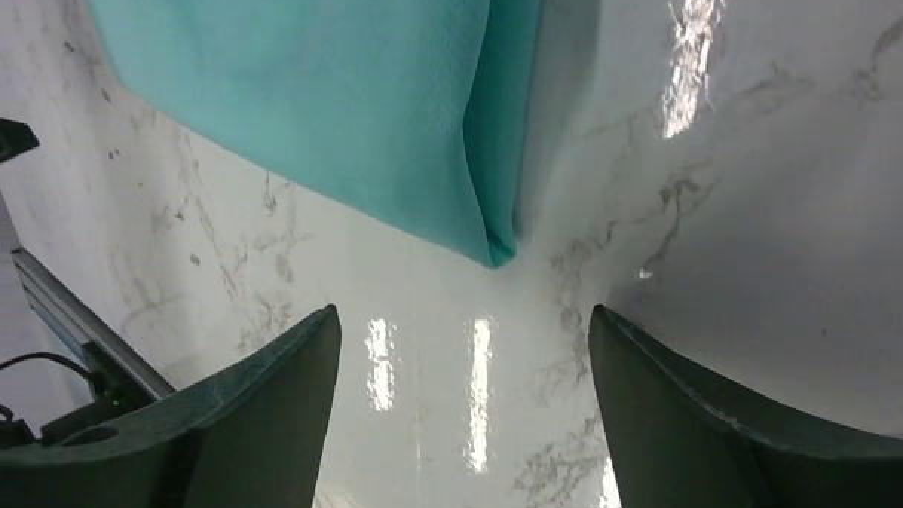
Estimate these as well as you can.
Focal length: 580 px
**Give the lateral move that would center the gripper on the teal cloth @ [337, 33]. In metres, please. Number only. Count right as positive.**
-0.032

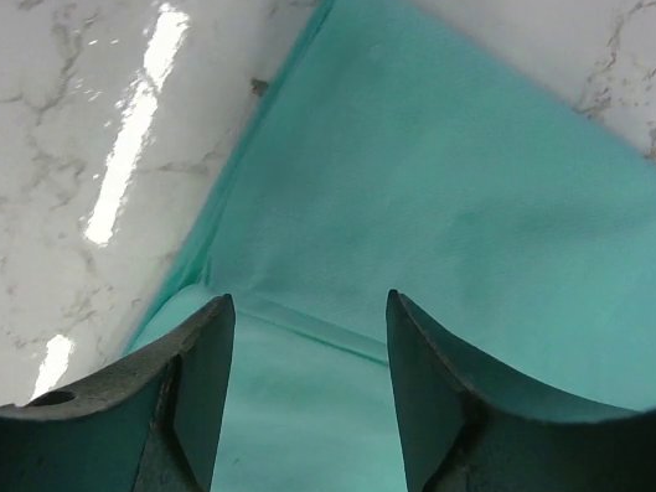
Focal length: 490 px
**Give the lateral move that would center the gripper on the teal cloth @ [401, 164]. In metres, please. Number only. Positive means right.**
0.033

